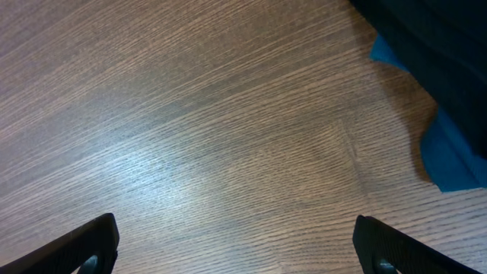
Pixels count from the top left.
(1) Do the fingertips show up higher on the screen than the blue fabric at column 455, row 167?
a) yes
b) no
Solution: b
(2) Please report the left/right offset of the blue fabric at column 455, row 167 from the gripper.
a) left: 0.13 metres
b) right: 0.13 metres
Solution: b
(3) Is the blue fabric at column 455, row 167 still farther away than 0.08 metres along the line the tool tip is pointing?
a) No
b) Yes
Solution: a
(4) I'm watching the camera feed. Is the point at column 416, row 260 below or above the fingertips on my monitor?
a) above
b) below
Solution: b
